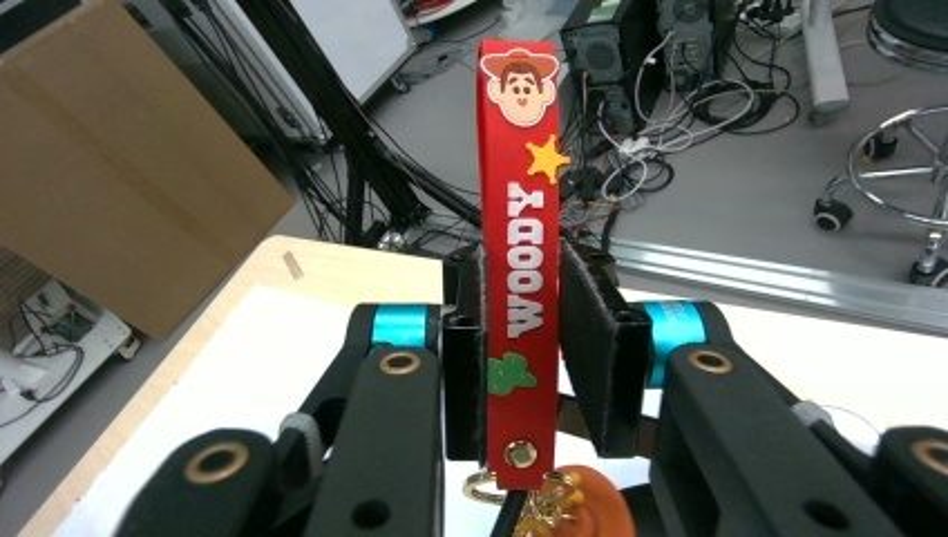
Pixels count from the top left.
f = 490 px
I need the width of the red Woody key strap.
1.4 centimeters.
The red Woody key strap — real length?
9.3 centimeters.
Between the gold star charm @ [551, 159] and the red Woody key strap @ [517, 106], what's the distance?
1.2 centimeters.
